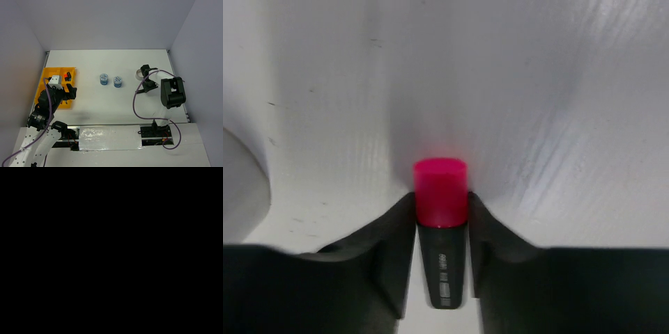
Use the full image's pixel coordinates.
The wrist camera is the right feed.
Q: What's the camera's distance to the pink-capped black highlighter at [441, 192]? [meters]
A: about 0.125 meters
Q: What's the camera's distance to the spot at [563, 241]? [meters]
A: about 0.162 meters
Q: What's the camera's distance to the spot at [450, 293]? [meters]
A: about 0.144 meters
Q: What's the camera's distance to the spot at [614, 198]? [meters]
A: about 0.146 meters
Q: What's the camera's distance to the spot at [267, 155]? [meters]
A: about 0.141 meters
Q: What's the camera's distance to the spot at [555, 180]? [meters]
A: about 0.141 meters
